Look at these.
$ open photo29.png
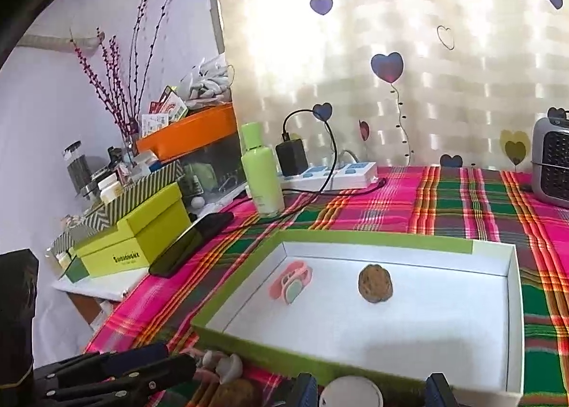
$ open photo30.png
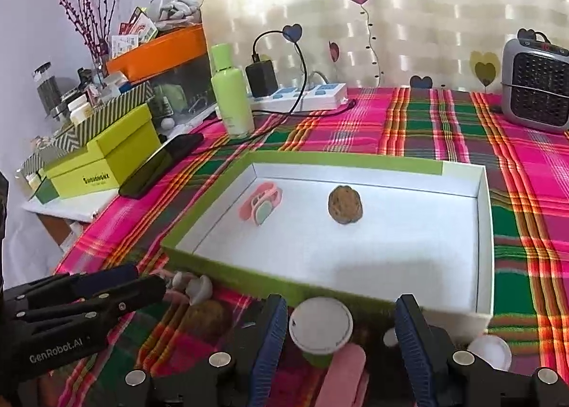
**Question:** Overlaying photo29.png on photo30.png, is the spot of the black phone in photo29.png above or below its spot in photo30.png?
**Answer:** below

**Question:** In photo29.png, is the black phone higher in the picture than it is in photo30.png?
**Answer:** no

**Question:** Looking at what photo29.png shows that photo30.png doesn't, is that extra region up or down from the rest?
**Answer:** up

